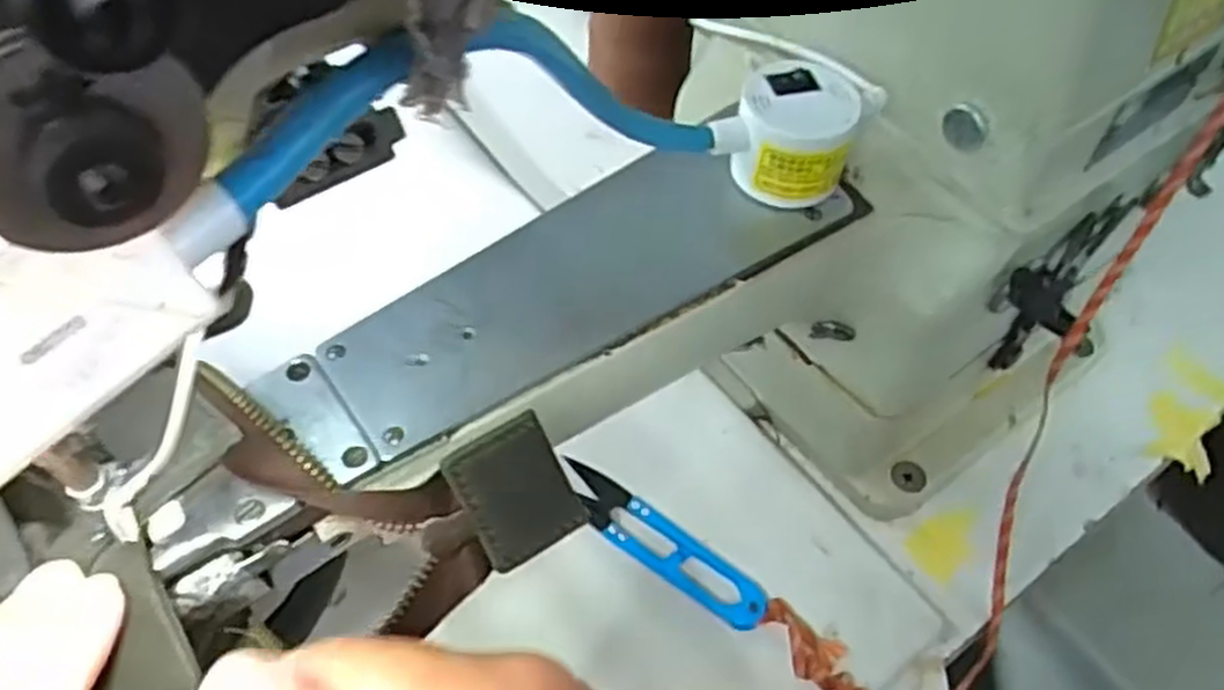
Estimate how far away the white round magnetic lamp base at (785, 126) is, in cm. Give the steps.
Edge pixels: (708, 124), (860, 124)
Actual size ≈ 4.9 cm
Size in the image = 860 - 708 = 152 px
Focal length ≈ 890 px
Distance from the camera = focal length * actual size / size in the image = 890 * 4.9 / 152 = 28.7 cm
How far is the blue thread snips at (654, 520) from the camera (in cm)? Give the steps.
Edge pixels: (565, 461), (769, 604)
Actual size ≈ 10.0 cm
Size in the image = sqrt((769 - 565)^2 + (604 - 461)^2) = 249 px
Distance from the camera = focal length * actual size / size in the image = 890 * 10.0 / 249 = 35.7 cm
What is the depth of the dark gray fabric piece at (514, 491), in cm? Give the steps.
Edge pixels: (483, 435), (545, 550)
Actual size ≈ 3.3 cm
Size in the image = sqrt((545 - 483)^2 + (550 - 435)^2) = 131 px
Distance from the camera = focal length * actual size / size in the image = 890 * 3.3 / 131 = 22.4 cm
